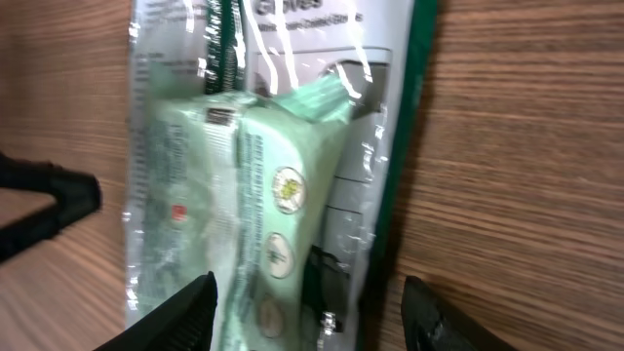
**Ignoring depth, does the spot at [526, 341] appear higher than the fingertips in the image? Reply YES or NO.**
NO

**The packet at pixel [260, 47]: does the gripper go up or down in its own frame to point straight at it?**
up

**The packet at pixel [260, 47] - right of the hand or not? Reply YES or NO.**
NO

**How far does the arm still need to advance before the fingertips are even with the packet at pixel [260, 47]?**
~4.7 cm

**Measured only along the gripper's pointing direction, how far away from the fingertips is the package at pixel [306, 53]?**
~3.6 cm

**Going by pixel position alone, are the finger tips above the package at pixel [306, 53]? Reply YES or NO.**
NO

